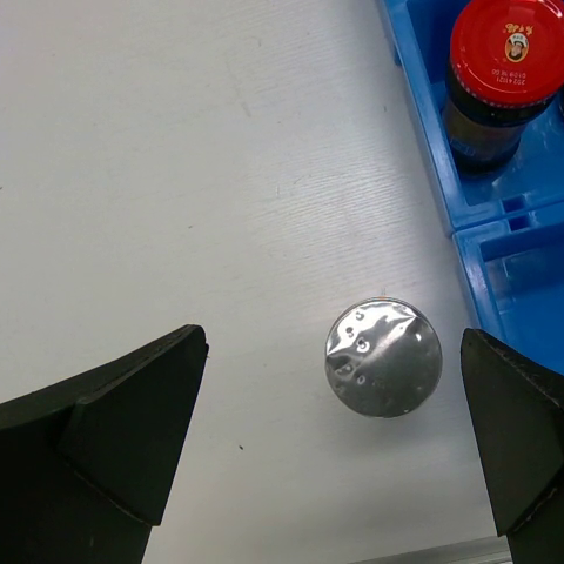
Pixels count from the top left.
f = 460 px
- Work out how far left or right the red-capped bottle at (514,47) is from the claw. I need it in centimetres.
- From here, 9.0 cm right.
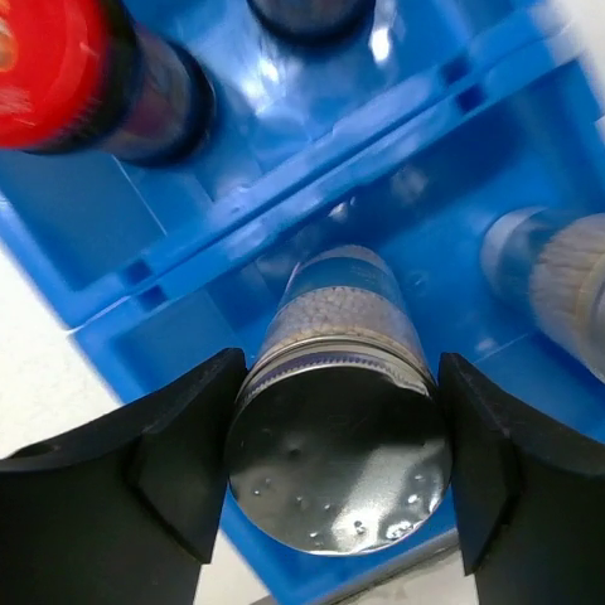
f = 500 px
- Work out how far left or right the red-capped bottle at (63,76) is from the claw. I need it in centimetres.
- From here, 8.1 cm left.
